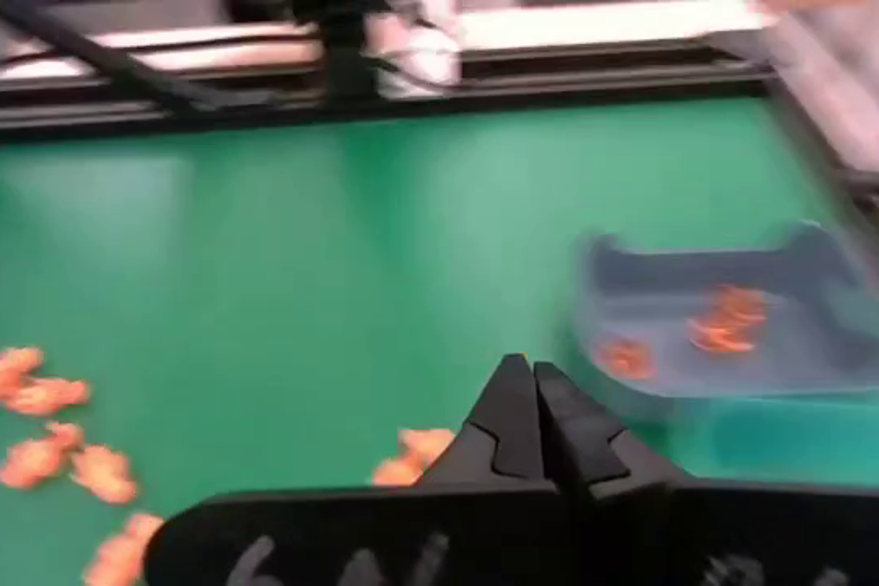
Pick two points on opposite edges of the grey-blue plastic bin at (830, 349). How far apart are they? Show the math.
True size: about 16.2 cm
Edges: (577, 335), (874, 297)
Size in pixels = sqrt((874 - 577)^2 + (335 - 297)^2) = 299 px
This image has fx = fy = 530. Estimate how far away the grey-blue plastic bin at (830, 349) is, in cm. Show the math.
Distance = focal length * true size / size in pixels = 530 * 16.2 / 299 = 28.7 cm
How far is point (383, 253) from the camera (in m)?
0.366
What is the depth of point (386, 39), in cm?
44.2
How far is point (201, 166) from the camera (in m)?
0.416
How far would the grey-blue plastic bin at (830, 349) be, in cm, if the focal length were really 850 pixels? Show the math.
Distance = focal length * true size / size in pixels = 850 * 16.2 / 299 = 46.1 cm
